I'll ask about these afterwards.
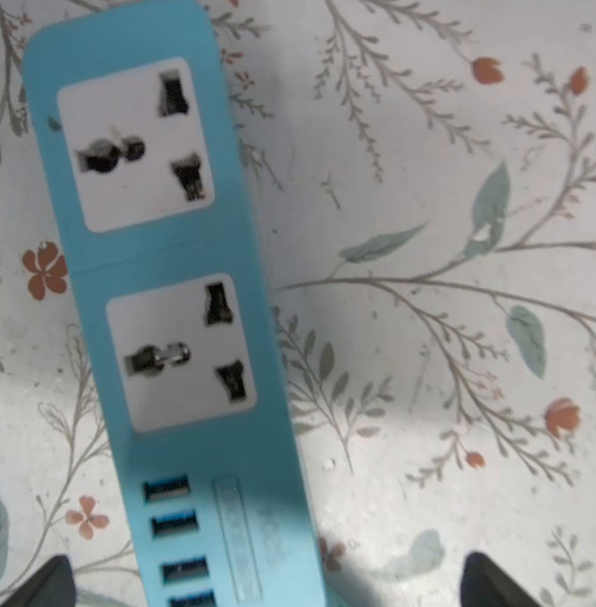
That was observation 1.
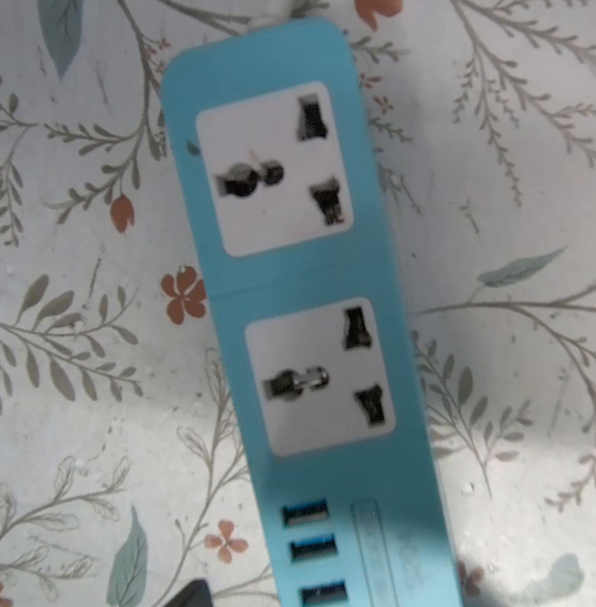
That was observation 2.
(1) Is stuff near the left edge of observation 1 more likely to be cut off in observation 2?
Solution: no
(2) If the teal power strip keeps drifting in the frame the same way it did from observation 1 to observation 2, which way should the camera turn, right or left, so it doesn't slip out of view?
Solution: right
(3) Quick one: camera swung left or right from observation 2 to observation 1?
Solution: right
